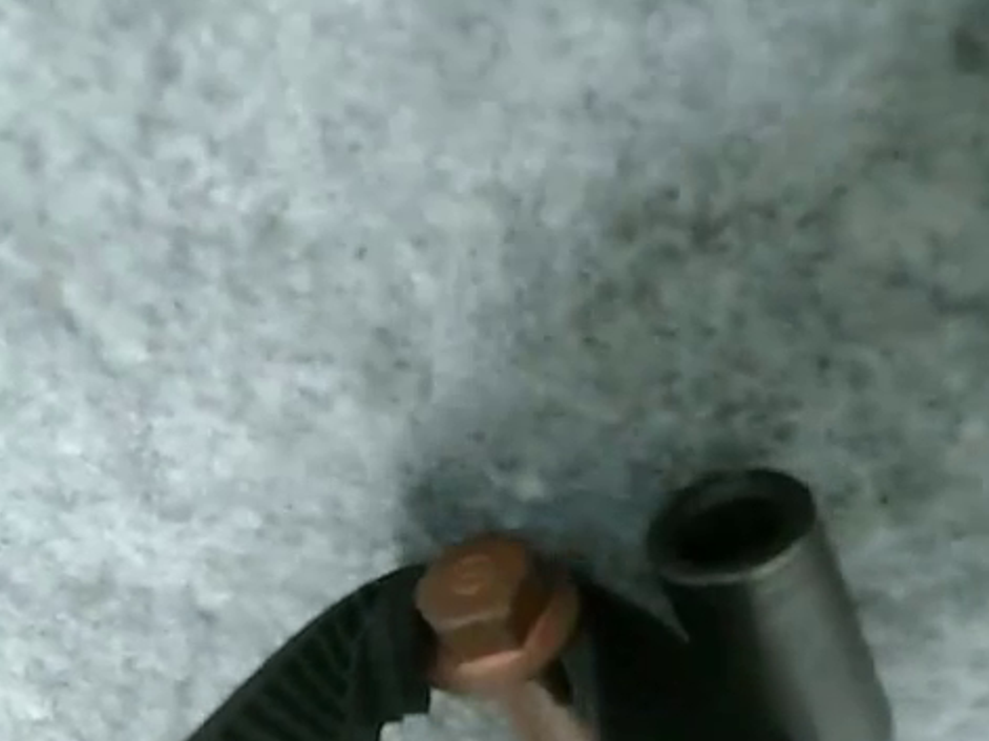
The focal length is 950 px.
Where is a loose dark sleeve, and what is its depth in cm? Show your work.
Position in the image: (773, 607)
Edges: (716, 653), (851, 599)
Size in the image = √((851 − 716)² + (653 − 599)²) = 145 px
Real size ≈ 1.5 cm
Depth = focal length × real size / size in the image = 950 × 1.5 / 145 = 9.8 cm
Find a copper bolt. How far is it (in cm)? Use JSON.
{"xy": [500, 607], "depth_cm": 9.6}
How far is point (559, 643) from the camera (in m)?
0.10
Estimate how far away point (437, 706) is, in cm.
14.2
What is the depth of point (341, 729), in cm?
9.8
